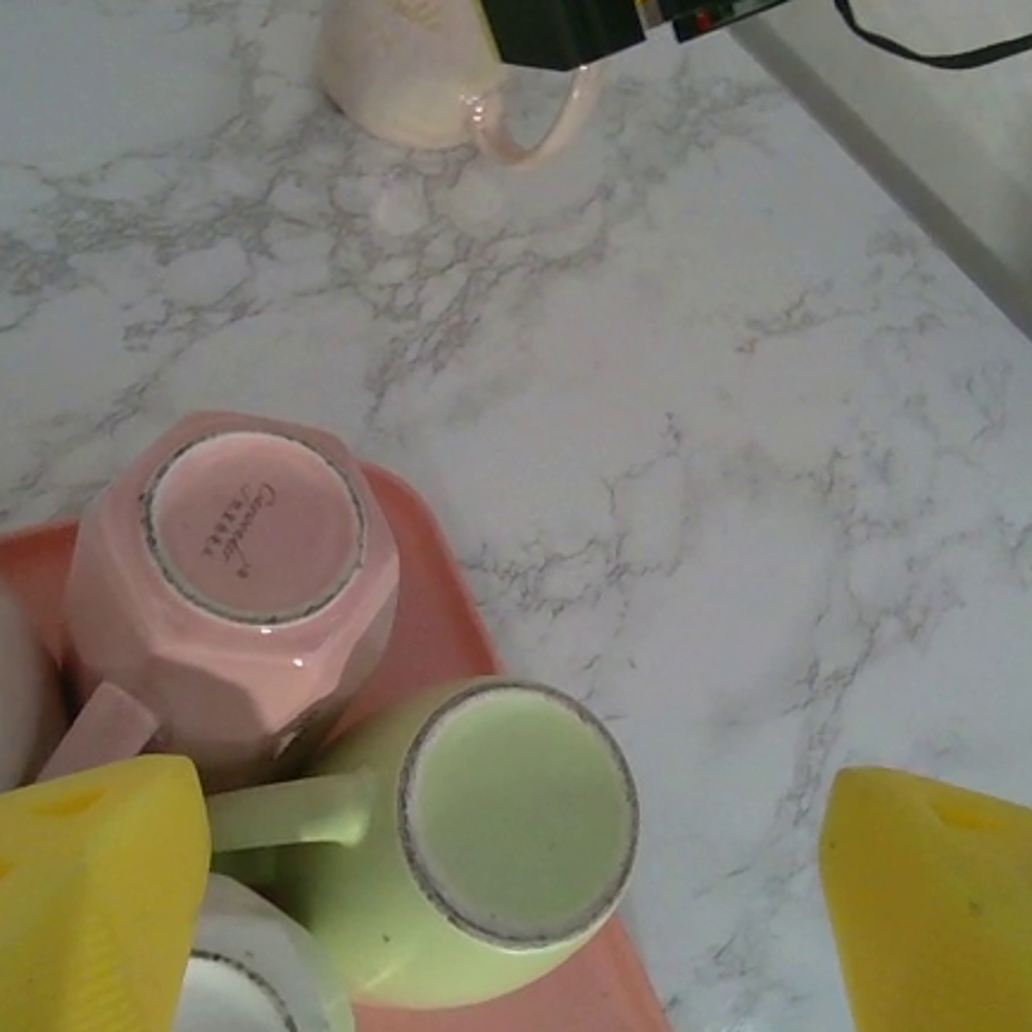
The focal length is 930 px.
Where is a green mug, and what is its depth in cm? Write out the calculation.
Pixel: (472, 816)
Opposite edges: (373, 719), (510, 990)
Size in the image = √((510 - 373)² + (990 - 719)²) = 304 px
Physical size ≈ 6.6 cm
Depth = focal length × physical size / size in the image = 930 × 6.6 / 304 = 20.2 cm
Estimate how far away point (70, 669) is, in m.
0.213
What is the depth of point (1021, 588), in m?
0.456
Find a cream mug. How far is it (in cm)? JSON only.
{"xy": [412, 67], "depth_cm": 38.5}
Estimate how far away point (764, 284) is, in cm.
48.3
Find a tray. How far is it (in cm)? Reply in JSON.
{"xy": [588, 1030], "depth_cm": 28.6}
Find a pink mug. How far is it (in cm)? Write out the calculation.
Pixel: (234, 579)
Opposite edges: (66, 586), (390, 625)
Size in the image = √((390 - 66)² + (625 - 586)²) = 326 px
Physical size ≈ 7.1 cm
Depth = focal length × physical size / size in the image = 930 × 7.1 / 326 = 20.3 cm
